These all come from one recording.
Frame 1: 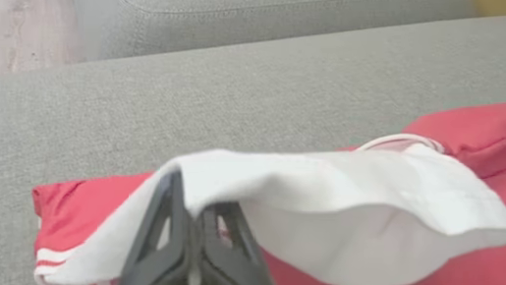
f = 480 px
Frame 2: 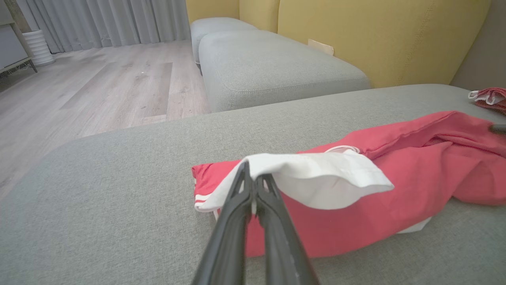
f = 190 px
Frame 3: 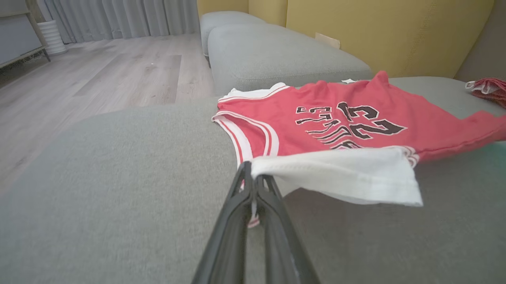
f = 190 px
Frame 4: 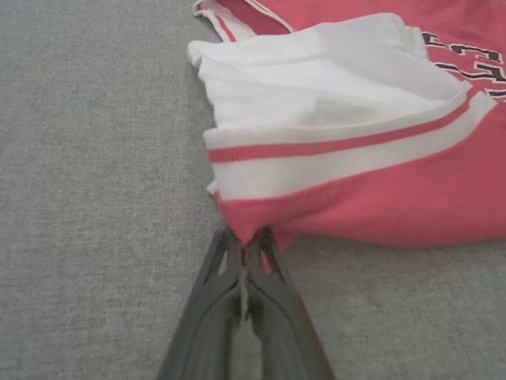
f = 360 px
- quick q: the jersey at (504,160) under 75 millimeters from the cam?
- no
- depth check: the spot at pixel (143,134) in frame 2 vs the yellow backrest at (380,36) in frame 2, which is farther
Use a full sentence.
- As for the spot at pixel (143,134) in frame 2 and the yellow backrest at (380,36) in frame 2, the farther away is the yellow backrest at (380,36) in frame 2.
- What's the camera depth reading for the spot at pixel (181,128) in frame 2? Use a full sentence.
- From where the picture was taken, the spot at pixel (181,128) in frame 2 is about 350 millimeters away.
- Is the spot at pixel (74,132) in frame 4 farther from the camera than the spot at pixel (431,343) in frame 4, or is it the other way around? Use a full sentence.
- In terms of distance to the camera, between the spot at pixel (74,132) in frame 4 and the spot at pixel (431,343) in frame 4 the larger belongs to the spot at pixel (74,132) in frame 4.
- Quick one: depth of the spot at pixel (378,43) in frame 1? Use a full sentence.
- The depth of the spot at pixel (378,43) in frame 1 is 446 millimeters.
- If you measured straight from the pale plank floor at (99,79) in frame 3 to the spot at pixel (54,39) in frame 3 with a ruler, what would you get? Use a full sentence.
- In the real scene, the pale plank floor at (99,79) in frame 3 and the spot at pixel (54,39) in frame 3 are separated by 1530 millimeters, point to point.
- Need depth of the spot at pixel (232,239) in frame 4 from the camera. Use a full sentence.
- Judging by eye, the spot at pixel (232,239) in frame 4 is 92 millimeters from the camera.
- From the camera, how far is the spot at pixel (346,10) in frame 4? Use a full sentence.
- The depth of the spot at pixel (346,10) in frame 4 is 244 millimeters.
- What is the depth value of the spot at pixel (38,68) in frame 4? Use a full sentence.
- Measured from the camera, the spot at pixel (38,68) in frame 4 is 163 millimeters away.
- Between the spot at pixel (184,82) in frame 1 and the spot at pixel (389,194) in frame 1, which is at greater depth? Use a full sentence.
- Of the pair the spot at pixel (184,82) in frame 1 and the spot at pixel (389,194) in frame 1, the one farther out is the spot at pixel (184,82) in frame 1.
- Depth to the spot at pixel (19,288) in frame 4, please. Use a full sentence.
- The picture puts the spot at pixel (19,288) in frame 4 at a depth of 101 millimeters.
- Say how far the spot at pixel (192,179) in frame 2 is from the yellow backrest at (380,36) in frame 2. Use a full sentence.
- The distance of the spot at pixel (192,179) in frame 2 from the yellow backrest at (380,36) in frame 2 is about 816 millimeters.
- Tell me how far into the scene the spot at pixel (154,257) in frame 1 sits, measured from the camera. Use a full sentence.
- The z-distance from the camera to the spot at pixel (154,257) in frame 1 is 77 millimeters.
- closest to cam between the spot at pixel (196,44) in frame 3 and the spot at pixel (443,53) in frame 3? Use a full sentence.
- Of the spot at pixel (196,44) in frame 3 and the spot at pixel (443,53) in frame 3, the shallower in depth is the spot at pixel (443,53) in frame 3.
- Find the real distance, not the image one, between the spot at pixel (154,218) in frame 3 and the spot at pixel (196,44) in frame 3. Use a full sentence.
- A straight line from the spot at pixel (154,218) in frame 3 to the spot at pixel (196,44) in frame 3 would be 2837 millimeters long.
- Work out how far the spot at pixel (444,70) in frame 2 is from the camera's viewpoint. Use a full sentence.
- The spot at pixel (444,70) in frame 2 appears at a camera distance of 648 millimeters.
